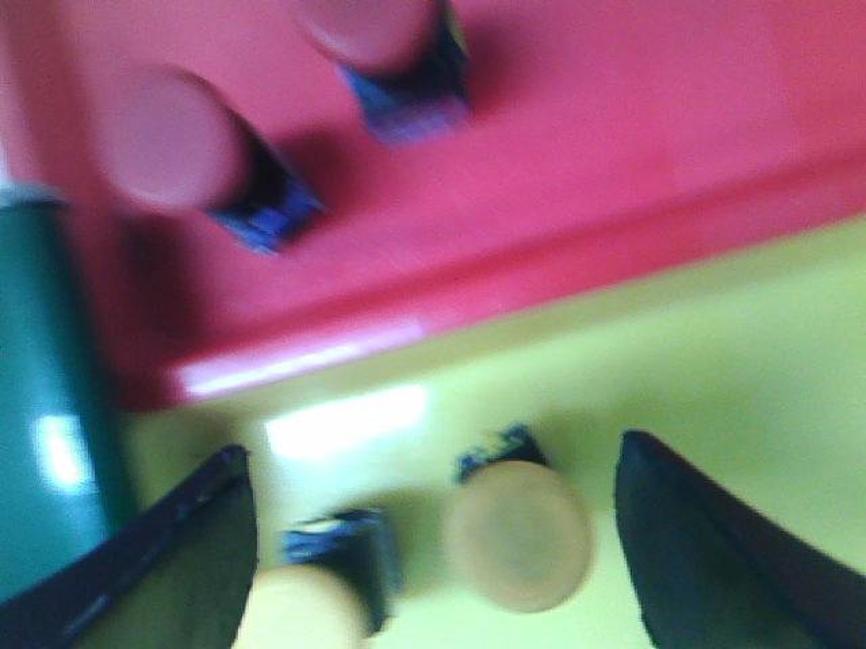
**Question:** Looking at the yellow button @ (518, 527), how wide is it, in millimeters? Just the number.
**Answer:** 37

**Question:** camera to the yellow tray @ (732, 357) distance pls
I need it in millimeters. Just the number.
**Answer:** 234

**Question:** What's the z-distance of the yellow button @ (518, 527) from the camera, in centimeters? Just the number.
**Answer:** 16.8

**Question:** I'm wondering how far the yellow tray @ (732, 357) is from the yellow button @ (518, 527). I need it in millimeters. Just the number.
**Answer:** 113

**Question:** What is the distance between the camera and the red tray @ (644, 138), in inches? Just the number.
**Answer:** 9.4

